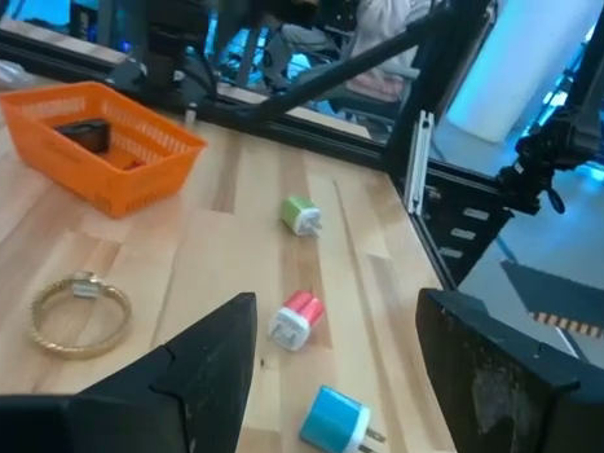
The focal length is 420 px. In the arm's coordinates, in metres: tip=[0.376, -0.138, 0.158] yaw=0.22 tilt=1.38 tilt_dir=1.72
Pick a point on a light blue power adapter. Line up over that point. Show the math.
Light blue power adapter: at (336, 429)
Going straight down, the gripper lands: below the picture
Error right in the picture: about 0.056 m
Error up in the picture: about 0.066 m
Picture right, in the arm's axes = (cos(yaw), sin(yaw)) = (cos(0.22), sin(0.22)) = (0.976, 0.218)
Picture up, in the arm's axes = (-sin(yaw), cos(yaw)) = (-0.218, 0.976)
Move = error right * picture right + error up * picture up = 0.056 * (0.976, 0.218) + 0.066 * (-0.218, 0.976) = (0.040, 0.077) m
Target = tip + move = (0.376, -0.138) + (0.040, 0.077) = (0.416, -0.061) m
Length of the move = sqrt(0.040^2 + 0.077^2) = 0.087 m
Lined up before the move (within 0.02 m)? 0.087 >= 0.02, so no
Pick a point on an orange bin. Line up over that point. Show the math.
Orange bin: at (122, 187)
Going straight down, the gripper lands: below the picture
Error right in the picture: about -0.129 m
Error up in the picture: about 0.228 m
Picture right, in the arm's axes = (cos(yaw), sin(yaw)) = (cos(0.22), sin(0.22)) = (0.976, 0.218)
Picture up, in the arm's axes = (-sin(yaw), cos(yaw)) = (-0.218, 0.976)
Move = error right * picture right + error up * picture up = -0.129 * (0.976, 0.218) + 0.228 * (-0.218, 0.976) = (-0.176, 0.194) m
Target = tip + move = (0.376, -0.138) + (-0.176, 0.194) = (0.200, 0.056) m
Length of the move = sqrt((-0.176)^2 + 0.194^2) = 0.262 m
Lined up before the move (within 0.02 m)? 0.262 >= 0.02, so no
